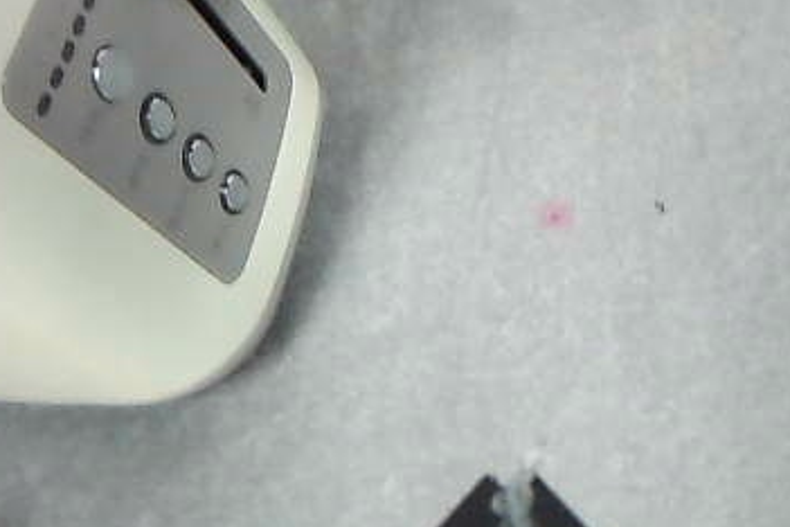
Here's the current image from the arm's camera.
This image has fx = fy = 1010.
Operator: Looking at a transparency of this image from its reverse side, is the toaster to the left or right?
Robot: Right.
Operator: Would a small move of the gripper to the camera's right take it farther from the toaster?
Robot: Yes.
